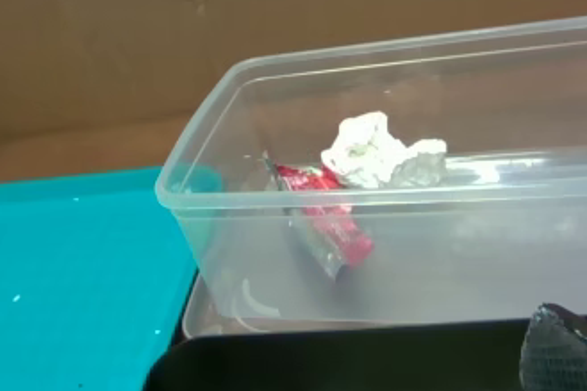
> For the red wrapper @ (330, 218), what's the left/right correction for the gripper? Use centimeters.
4.1 centimeters to the right.
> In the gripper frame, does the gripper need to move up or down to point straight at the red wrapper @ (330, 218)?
Down.
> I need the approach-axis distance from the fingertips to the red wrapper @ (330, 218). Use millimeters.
Approx. 163 millimeters.
